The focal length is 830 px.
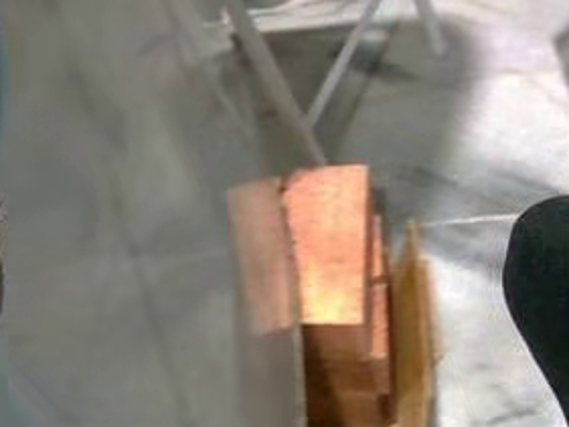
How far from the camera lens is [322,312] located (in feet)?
2.547

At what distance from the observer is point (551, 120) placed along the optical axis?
1.127m

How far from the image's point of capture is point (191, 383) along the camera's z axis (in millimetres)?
414

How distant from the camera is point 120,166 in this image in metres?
0.363

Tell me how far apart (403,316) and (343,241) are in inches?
5.70

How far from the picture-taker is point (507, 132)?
1126 mm

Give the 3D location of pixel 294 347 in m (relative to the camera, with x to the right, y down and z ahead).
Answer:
(0.008, 0.117, 0.730)

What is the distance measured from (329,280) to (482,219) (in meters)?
0.316

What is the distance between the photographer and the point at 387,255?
1020 mm

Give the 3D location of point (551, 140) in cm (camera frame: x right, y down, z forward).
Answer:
(34.4, -9.4, 110.5)

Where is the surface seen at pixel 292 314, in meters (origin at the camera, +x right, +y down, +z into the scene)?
(0.006, 0.091, 0.749)

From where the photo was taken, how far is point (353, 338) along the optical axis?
77.8cm

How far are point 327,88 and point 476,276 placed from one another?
0.279 metres

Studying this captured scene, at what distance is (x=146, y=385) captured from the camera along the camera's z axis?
354 mm

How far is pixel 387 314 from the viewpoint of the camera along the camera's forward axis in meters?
0.903
